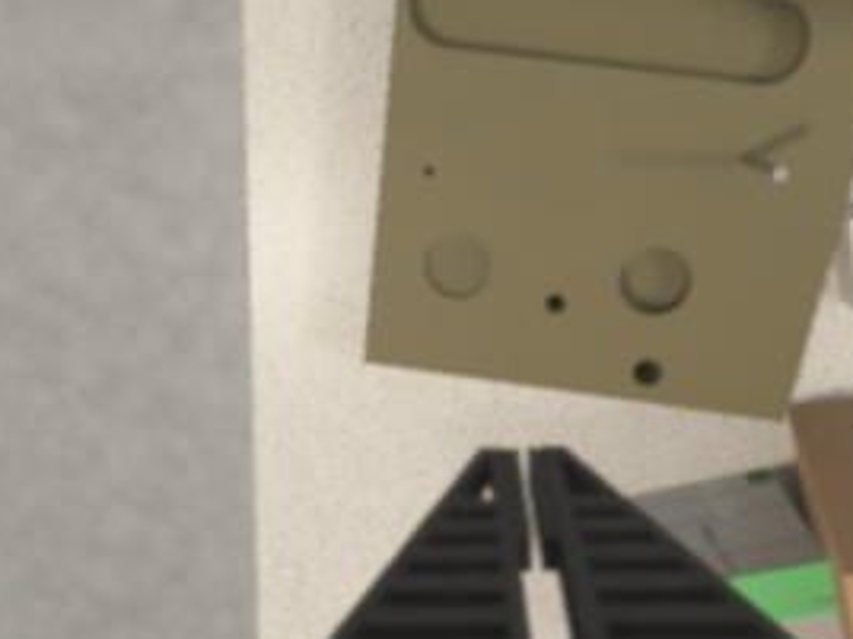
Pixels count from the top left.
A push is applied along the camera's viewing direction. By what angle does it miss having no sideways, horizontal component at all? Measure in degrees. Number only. 21
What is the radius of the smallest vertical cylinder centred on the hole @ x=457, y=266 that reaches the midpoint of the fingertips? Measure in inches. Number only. 1.8
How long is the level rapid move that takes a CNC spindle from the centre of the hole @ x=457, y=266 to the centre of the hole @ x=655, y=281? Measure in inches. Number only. 3.7
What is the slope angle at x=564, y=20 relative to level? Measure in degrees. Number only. 0
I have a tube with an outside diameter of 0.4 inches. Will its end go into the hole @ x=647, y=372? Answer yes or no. Yes
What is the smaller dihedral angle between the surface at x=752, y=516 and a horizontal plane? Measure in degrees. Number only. 90
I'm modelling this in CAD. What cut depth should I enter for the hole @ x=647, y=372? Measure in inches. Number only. 0.7
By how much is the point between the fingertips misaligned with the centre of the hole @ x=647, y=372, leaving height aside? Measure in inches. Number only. 4.5
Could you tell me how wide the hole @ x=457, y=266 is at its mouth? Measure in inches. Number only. 1.3
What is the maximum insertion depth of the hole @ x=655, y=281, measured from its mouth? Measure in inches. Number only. 0.4
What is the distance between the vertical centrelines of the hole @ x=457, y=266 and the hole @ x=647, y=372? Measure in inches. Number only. 4.2
